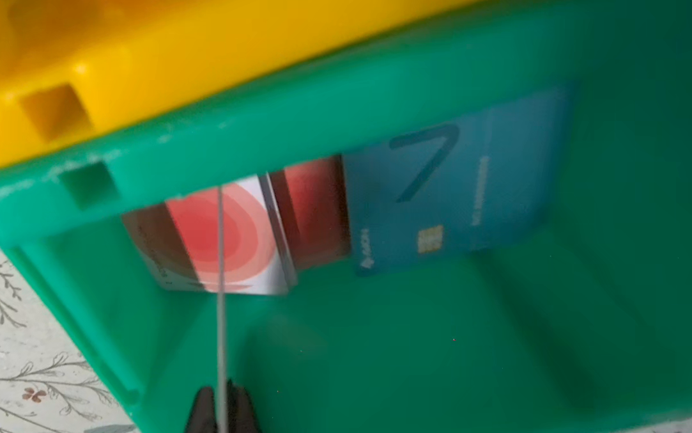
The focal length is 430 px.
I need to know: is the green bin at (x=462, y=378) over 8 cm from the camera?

Yes.

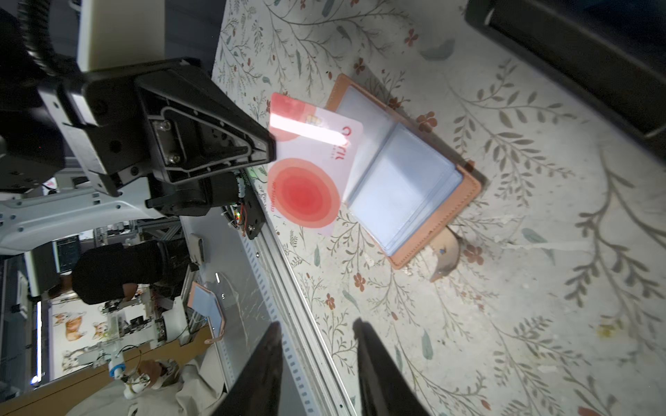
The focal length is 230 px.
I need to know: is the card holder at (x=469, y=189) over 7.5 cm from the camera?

Yes.

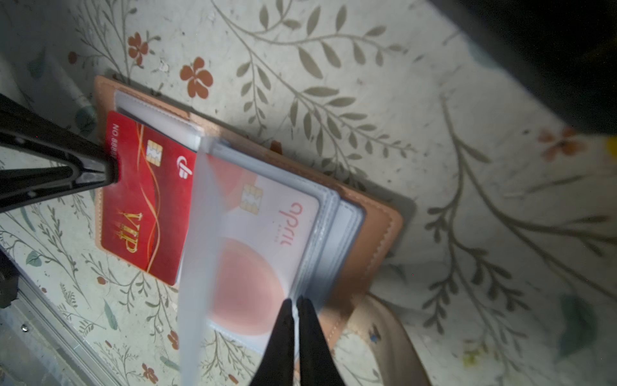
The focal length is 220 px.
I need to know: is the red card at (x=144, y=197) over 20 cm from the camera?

No.

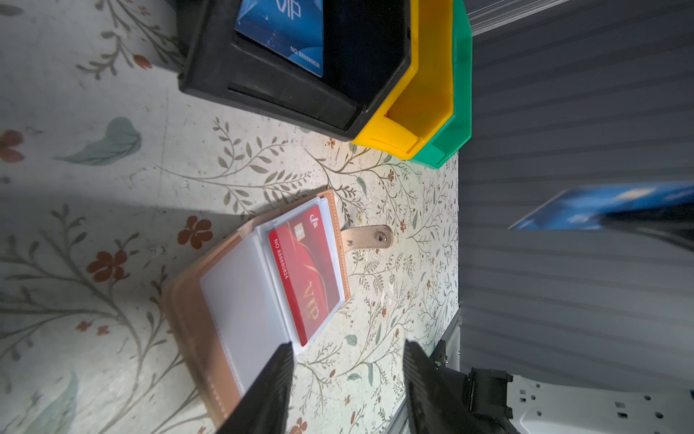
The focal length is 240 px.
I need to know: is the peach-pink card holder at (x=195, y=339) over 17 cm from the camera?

No.

